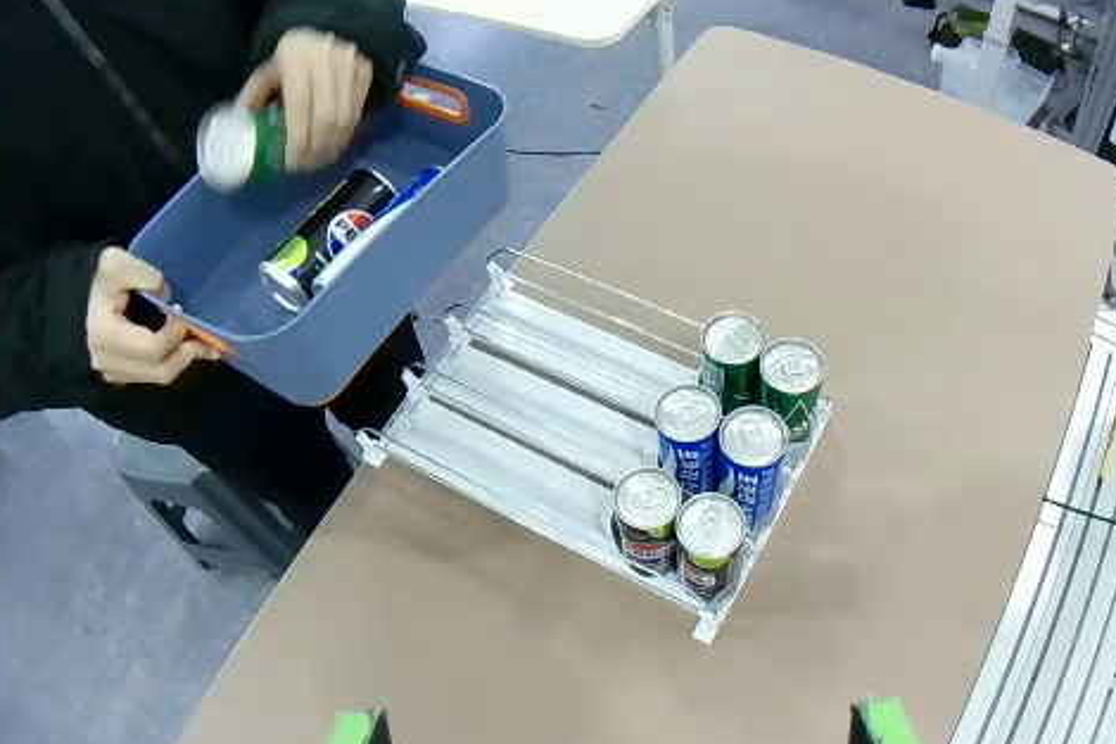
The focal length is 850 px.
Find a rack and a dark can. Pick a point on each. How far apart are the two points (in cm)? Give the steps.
Rack: at (528, 414), depth ≈ 81.7 cm
Dark can: at (711, 521), depth ≈ 62.3 cm
Gap across the image ≈ 17.9 cm
Depth gap = 81.7 - 62.3 = 19.4 cm
Straight-line distance = √(gap across the image² + depth gap²) = √(17.9² + 19.4²) = 26.4 cm
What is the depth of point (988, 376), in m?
0.800
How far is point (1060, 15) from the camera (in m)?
2.351
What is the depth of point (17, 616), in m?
1.716
